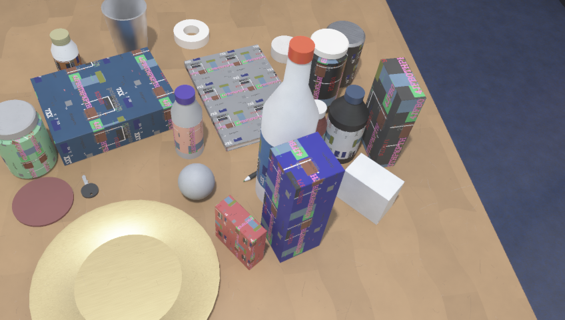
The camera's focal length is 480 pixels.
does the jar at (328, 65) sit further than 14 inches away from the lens Yes
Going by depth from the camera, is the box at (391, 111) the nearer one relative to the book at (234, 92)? Yes
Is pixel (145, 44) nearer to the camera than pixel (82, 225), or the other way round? Pixel (82, 225) is closest.
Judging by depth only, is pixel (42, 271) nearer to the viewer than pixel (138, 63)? Yes
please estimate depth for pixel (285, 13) Depth: 42.4 inches.
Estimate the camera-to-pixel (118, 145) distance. 31.8 inches, roughly.
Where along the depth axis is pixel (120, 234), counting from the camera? That's 28.1 inches.
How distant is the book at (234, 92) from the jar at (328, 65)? Around 7.6 inches, point to point.
